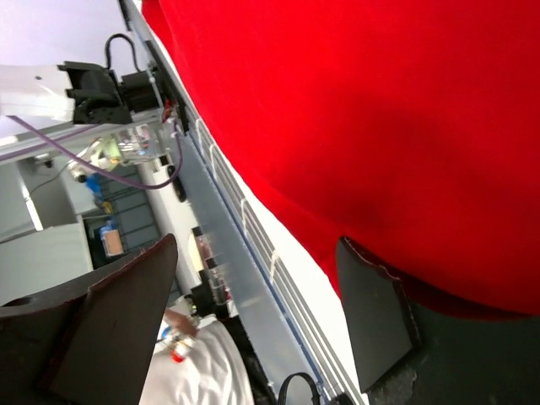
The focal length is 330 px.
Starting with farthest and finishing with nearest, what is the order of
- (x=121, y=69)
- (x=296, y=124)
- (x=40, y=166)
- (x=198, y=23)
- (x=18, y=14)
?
1. (x=40, y=166)
2. (x=121, y=69)
3. (x=18, y=14)
4. (x=198, y=23)
5. (x=296, y=124)

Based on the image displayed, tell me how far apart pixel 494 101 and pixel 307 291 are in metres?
0.202

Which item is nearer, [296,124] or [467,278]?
[467,278]

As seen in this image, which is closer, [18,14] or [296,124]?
[296,124]

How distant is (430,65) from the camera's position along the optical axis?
0.083 meters

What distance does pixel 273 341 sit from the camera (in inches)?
19.22

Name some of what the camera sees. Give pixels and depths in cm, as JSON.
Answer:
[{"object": "red cloth", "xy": [380, 101], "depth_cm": 10.3}]

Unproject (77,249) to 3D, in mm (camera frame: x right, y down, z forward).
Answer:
(-1496, 324, 2539)

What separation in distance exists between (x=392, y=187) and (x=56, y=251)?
295.5 centimetres

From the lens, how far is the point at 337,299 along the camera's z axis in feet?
0.667

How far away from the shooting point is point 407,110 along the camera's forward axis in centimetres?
9.6

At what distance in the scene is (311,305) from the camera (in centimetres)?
25.6

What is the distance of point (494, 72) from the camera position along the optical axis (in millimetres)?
70

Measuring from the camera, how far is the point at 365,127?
0.114m

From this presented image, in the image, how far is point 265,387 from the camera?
2.990ft

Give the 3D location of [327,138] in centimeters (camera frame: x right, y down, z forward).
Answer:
(2.3, -2.8, 13.4)

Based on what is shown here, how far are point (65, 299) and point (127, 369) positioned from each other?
35 mm

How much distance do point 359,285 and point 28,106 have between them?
20.19 inches
